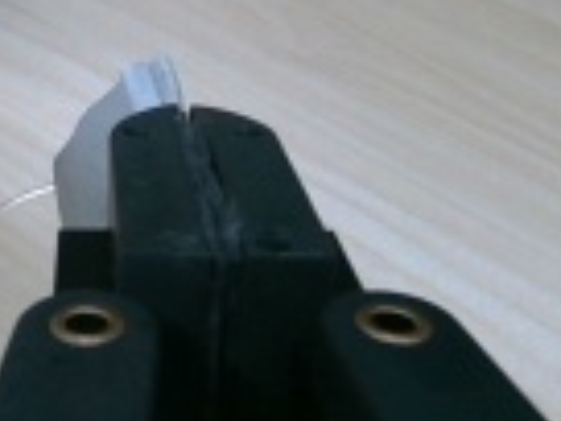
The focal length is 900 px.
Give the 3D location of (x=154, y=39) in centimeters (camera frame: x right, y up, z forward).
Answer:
(-4.7, 6.4, 33.0)

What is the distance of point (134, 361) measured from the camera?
6.7cm

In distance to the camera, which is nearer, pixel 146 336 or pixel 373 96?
pixel 146 336

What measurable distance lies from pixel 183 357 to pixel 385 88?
0.256 meters

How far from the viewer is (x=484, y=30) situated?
0.344 meters

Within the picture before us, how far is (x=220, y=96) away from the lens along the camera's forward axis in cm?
32.0

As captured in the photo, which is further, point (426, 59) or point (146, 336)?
point (426, 59)

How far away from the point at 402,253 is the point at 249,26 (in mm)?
103

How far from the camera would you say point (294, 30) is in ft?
1.105

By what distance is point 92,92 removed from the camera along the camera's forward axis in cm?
31.6

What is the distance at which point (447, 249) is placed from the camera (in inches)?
11.77

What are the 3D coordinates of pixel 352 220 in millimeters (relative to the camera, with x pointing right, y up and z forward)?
(22, -3, 300)

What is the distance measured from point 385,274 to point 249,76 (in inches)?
3.41

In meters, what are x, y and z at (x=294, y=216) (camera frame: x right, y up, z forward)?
(0.001, 0.000, 0.089)

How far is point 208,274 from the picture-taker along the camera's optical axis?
8.2cm

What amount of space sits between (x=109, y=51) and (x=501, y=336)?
0.162 m

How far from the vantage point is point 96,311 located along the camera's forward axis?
2.86 inches

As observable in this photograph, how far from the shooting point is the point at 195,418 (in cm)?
8.5

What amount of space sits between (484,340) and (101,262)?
0.691ft
